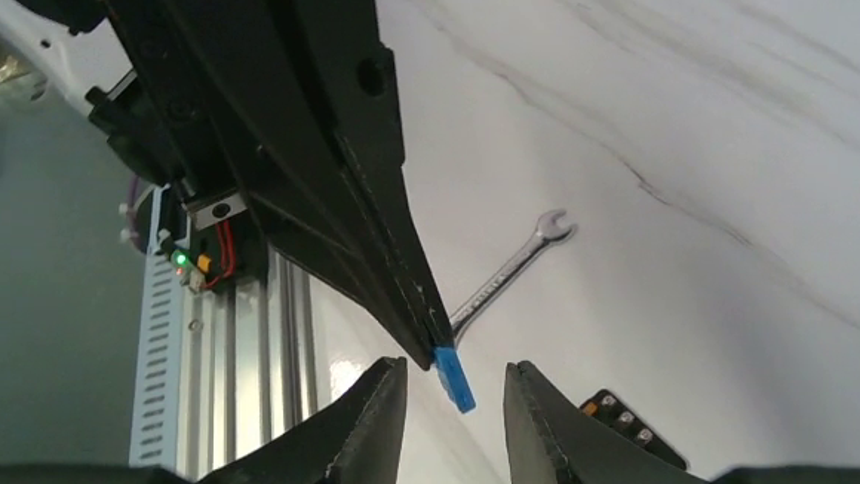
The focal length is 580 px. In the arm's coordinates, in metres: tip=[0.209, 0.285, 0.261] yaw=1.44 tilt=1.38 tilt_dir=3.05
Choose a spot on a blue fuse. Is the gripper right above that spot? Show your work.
Blue fuse: at (450, 367)
Spot straight below the gripper: (460, 398)
Offset right in the image ≈ -0.002 m
Offset up in the image ≈ 0.008 m
Image right, in the arm's axes = (cos(yaw), sin(yaw)) = (cos(1.44), sin(1.44)) = (0.130, 0.991)
Image up, in the arm's axes = (-sin(yaw), cos(yaw)) = (-0.991, 0.130)
Move = offset right * image right + offset up * image up = -0.002 * (0.130, 0.991) + 0.008 * (-0.991, 0.130) = (-0.008, -0.001) m
Target = tip + move = (0.209, 0.285) + (-0.008, -0.001) = (0.201, 0.284) m
Distance to move = sqrt((-0.008)^2 + (-0.001)^2) = 0.008 m
Lined up (within 0.02 m)? 0.008 < 0.02, so yes
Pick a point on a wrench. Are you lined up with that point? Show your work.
Wrench: at (547, 233)
Spot straight below the gripper: (460, 398)
Offset right in the image ≈ 0.020 m
Offset up in the image ≈ 0.200 m
Image right, in the arm's axes = (cos(yaw), sin(yaw)) = (cos(1.44), sin(1.44)) = (0.130, 0.991)
Image up, in the arm's axes = (-sin(yaw), cos(yaw)) = (-0.991, 0.130)
Move = offset right * image right + offset up * image up = 0.020 * (0.130, 0.991) + 0.200 * (-0.991, 0.130) = (-0.196, 0.046) m
Target = tip + move = (0.209, 0.285) + (-0.196, 0.046) = (0.013, 0.331) m
Distance to move = sqrt((-0.196)^2 + 0.046^2) = 0.201 m
Lined up (within 0.02 m)? 0.201 >= 0.02, so no
